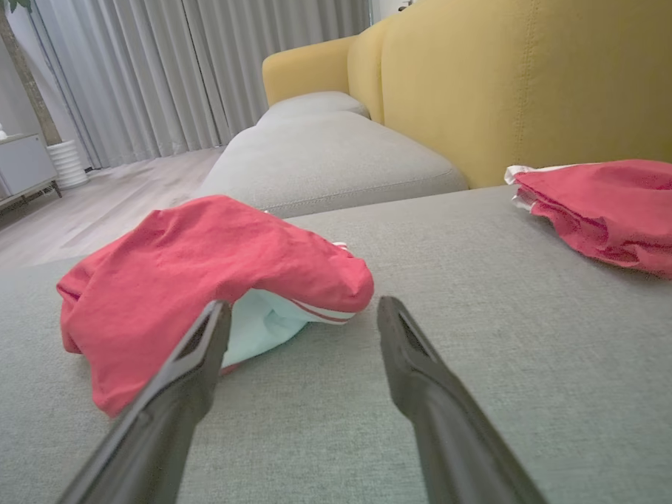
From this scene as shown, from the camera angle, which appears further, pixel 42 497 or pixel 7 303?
pixel 7 303

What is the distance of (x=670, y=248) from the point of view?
0.26 metres

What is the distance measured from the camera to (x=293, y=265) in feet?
0.68

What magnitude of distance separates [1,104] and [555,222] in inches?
150.09

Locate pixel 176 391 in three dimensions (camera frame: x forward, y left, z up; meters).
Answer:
(0.071, 0.033, -0.029)

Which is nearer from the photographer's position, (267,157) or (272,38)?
(267,157)

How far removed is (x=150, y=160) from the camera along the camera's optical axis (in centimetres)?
354.5

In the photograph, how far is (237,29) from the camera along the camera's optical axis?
333.2 cm

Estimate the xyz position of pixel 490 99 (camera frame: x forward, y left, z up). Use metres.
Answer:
(0.648, -0.254, 0.252)

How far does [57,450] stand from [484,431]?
23.5 centimetres

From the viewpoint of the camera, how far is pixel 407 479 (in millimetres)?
159

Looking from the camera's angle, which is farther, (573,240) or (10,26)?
(10,26)

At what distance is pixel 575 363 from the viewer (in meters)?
0.21

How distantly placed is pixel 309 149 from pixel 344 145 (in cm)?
8.1

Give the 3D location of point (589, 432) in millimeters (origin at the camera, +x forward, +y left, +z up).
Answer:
(171, -118, -84)

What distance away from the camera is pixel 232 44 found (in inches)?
132.83

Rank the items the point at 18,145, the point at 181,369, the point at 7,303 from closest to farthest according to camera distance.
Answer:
the point at 181,369 → the point at 7,303 → the point at 18,145

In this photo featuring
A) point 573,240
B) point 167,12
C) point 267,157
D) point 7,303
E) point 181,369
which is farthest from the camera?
point 167,12

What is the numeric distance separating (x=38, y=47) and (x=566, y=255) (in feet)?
14.85

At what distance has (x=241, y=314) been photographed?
0.726 feet

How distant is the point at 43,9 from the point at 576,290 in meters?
4.55

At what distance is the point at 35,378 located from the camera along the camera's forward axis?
23.2 cm

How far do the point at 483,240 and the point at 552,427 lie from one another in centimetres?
19.1
